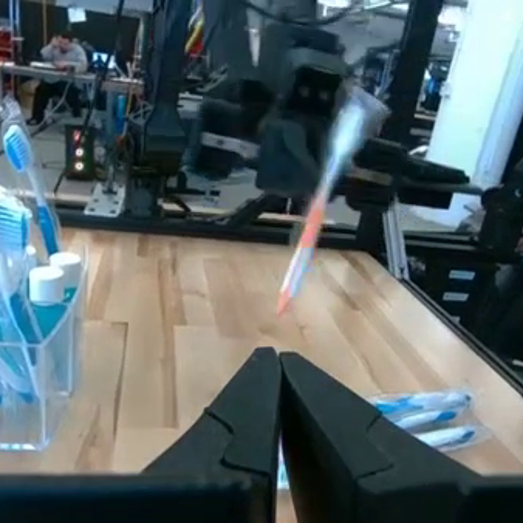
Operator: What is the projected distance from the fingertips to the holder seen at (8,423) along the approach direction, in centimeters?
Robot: 20.5 centimeters forward.
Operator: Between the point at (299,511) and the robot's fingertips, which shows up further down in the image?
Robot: In the image, the point at (299,511) appears further down.
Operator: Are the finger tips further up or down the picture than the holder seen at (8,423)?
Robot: In the picture, the finger tips appear further up.
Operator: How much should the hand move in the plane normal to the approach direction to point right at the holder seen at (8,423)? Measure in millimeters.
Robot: It's 171 millimeters to the left and 161 millimeters down.
